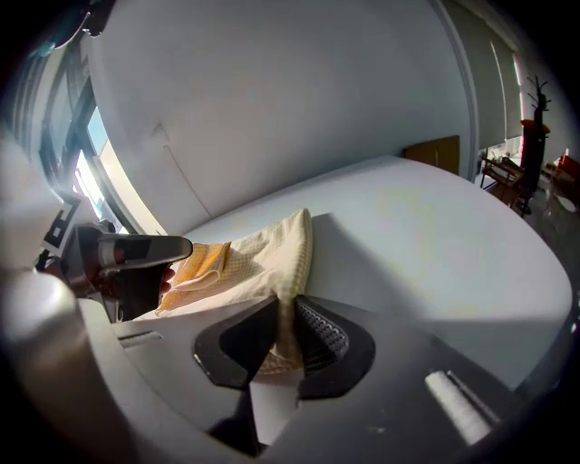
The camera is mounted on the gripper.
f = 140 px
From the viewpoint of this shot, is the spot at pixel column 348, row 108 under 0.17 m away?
nope
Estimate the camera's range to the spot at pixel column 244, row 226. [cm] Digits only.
39.3
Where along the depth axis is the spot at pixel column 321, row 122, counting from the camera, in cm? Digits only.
46.7
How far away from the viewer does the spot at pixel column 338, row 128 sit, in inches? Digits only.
18.8
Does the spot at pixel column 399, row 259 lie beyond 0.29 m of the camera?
nope
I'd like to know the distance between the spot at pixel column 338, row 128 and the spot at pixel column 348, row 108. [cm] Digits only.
10.0
